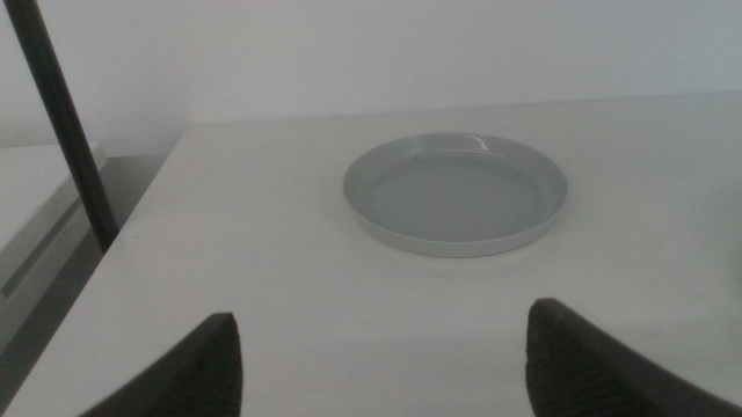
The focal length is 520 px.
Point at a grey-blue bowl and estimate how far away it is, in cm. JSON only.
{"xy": [456, 191], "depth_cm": 46.6}
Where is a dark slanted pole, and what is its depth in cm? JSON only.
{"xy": [58, 116], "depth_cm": 38.8}
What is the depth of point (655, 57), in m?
0.598
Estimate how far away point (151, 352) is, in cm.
32.6
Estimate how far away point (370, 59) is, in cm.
59.5
